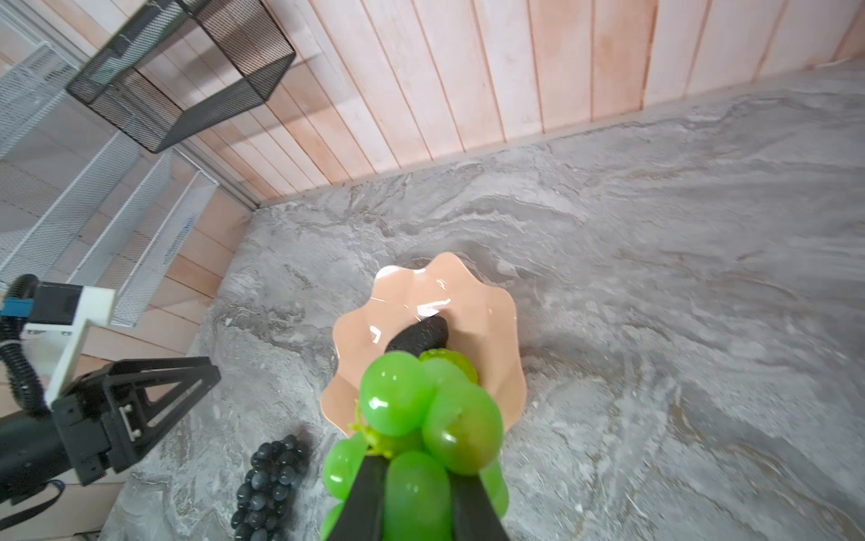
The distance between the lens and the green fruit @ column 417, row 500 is 6 cm.
